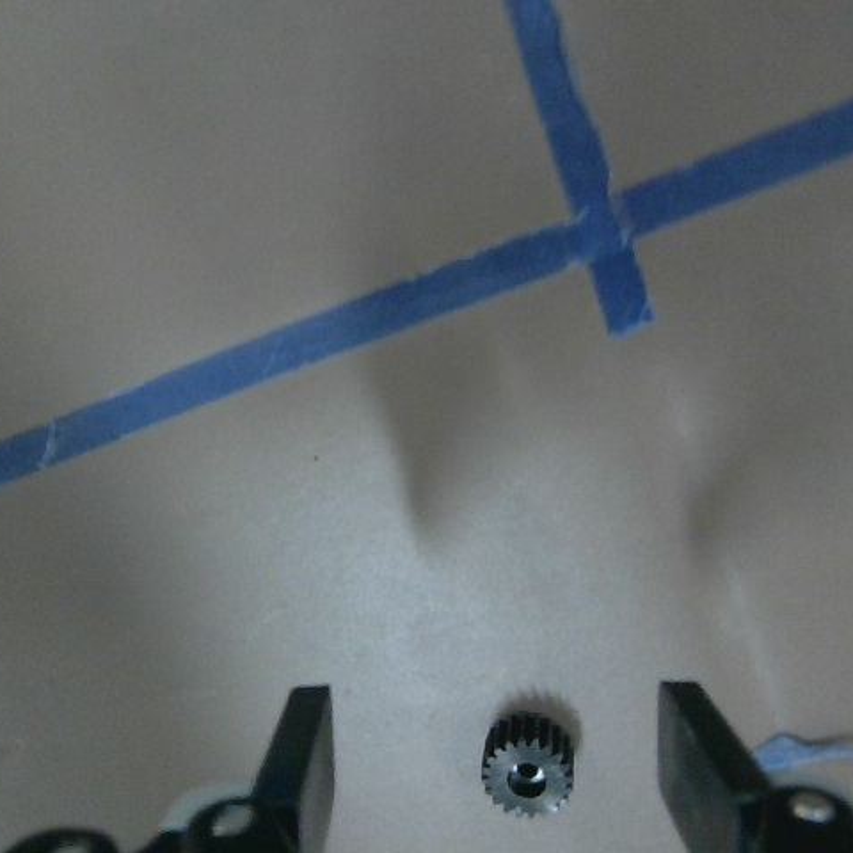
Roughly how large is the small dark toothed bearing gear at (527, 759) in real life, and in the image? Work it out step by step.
Real size ≈ 2.4 cm
Edge pixels: (527, 713), (527, 814)
Size in the image = 814 - 713 = 101 px
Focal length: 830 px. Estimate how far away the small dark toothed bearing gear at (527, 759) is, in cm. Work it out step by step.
Depth = focal length * real size / size in the image = 830 * 2.4 / 101 = 19.7 cm
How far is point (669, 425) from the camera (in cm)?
17.8
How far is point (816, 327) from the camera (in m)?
0.169
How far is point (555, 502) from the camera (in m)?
0.186
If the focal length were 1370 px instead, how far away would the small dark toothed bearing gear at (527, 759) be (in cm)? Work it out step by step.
Depth = focal length * real size / size in the image = 1370 * 2.4 / 101 = 32.6 cm
